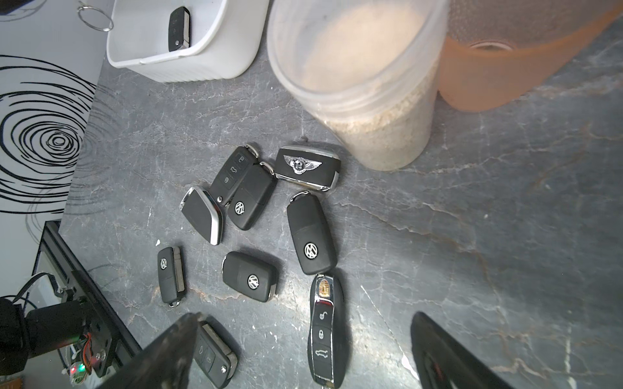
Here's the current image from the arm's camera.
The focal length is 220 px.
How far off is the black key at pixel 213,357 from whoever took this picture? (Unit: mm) About 225 mm.
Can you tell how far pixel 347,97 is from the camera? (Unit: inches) About 2.9 in.
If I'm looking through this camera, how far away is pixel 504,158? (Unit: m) About 0.145 m.
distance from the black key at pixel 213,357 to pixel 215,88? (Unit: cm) About 29.7 cm.
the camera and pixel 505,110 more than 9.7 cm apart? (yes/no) Yes.
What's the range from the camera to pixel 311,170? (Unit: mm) About 193 mm.
